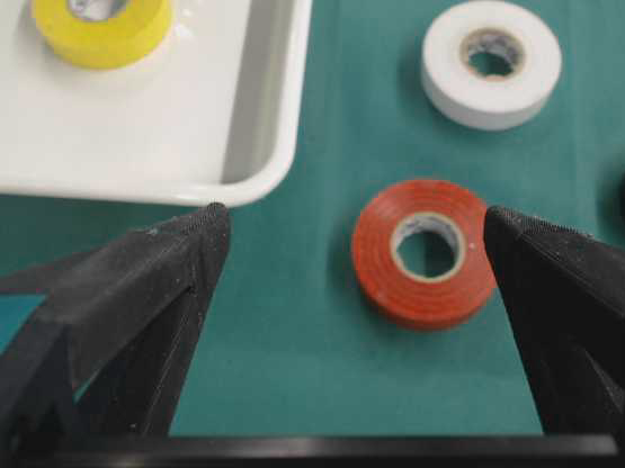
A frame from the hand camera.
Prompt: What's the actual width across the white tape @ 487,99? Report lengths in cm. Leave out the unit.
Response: 7.6

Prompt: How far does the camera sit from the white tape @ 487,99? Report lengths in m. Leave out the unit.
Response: 0.387

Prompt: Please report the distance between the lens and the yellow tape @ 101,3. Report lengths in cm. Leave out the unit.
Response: 42.2

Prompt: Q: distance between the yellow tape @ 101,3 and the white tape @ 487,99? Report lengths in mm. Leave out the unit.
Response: 232

